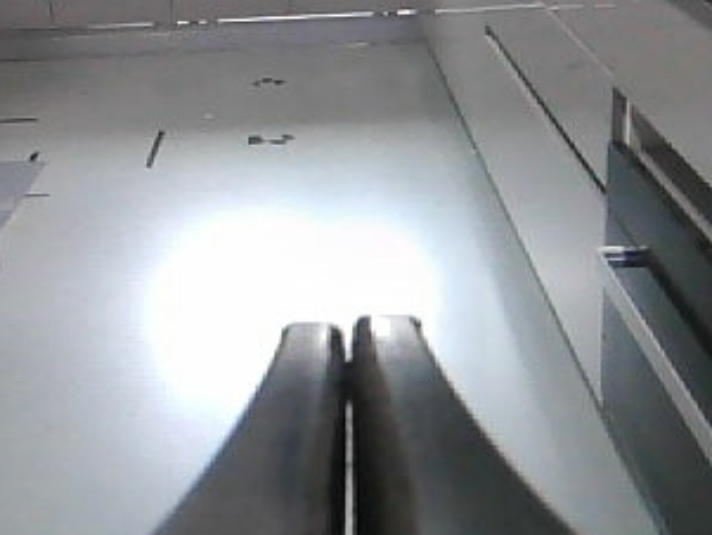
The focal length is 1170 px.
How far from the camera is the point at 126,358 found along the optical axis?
204.1 centimetres

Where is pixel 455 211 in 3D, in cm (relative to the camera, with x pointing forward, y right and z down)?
(258.6, 21.9, -12.2)

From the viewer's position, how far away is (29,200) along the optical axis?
2746mm

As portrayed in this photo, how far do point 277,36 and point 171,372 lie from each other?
7.308ft

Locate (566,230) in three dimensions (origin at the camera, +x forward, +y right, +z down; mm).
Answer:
(1839, 328, -58)

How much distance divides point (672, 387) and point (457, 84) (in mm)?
1891

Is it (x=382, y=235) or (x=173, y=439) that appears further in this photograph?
(x=382, y=235)

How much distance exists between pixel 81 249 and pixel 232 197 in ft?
1.315

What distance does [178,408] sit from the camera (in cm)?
189.6

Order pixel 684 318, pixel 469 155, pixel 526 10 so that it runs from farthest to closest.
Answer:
pixel 469 155, pixel 526 10, pixel 684 318

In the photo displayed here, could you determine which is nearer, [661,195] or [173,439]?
[661,195]

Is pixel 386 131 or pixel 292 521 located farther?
pixel 386 131

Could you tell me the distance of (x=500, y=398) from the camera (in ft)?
6.166

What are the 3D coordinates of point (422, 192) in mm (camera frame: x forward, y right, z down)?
(2702, 153, -171)

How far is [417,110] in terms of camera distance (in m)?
3.274

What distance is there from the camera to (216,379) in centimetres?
197.1

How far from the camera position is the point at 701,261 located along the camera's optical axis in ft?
3.875

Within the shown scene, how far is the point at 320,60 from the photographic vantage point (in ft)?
12.385

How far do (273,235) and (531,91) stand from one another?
2.367 feet

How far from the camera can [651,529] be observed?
1.577m

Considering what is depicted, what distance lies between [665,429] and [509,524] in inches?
52.42

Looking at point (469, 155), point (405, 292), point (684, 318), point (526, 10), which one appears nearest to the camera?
point (684, 318)

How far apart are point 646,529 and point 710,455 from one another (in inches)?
20.17
